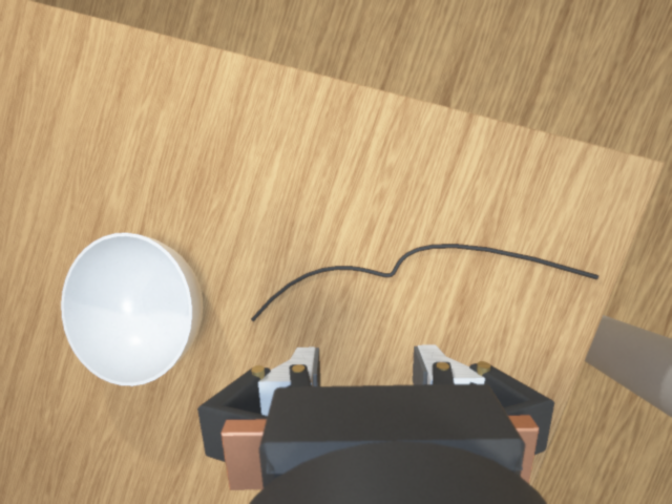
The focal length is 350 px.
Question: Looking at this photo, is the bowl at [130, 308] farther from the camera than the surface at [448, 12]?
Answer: No.

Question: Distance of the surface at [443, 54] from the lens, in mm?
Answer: Estimated at 1249mm.

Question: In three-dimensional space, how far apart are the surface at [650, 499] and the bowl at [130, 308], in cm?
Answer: Around 160.3cm.

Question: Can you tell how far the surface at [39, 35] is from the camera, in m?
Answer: I'd say 0.484m.

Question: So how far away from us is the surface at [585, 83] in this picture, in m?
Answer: The camera is 1.157m from the surface at [585, 83].

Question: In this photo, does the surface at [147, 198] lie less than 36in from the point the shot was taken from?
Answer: Yes.

